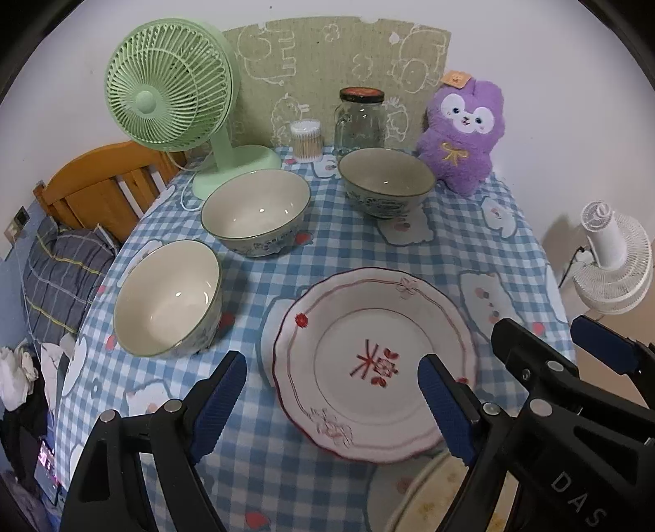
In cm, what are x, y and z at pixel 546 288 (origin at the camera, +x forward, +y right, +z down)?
(26.0, 31.1, 2.3)

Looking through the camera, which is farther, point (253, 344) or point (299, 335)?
point (253, 344)

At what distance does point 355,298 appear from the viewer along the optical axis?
0.800 ft

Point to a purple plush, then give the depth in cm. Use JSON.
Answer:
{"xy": [462, 134], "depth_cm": 31.7}

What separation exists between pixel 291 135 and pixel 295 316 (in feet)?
1.082

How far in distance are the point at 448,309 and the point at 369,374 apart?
3.77 inches

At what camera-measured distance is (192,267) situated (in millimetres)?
230

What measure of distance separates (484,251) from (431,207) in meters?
0.101

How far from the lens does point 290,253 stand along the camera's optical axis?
308mm

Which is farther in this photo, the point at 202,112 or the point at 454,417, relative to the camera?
the point at 202,112

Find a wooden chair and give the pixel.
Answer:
(101,188)

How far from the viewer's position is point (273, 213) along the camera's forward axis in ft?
1.017

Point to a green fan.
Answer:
(171, 93)

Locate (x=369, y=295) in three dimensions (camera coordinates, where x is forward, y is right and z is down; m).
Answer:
(0.245, 0.041, 0.028)

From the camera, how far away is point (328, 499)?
143mm

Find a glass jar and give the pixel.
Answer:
[361, 120]

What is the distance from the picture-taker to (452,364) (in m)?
0.193

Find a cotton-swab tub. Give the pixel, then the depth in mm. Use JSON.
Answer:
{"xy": [306, 140], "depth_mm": 401}

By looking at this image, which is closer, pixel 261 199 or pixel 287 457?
pixel 287 457

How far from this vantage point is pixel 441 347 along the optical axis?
21.1cm

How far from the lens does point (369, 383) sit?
20.4 centimetres

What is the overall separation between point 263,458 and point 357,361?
0.408 ft
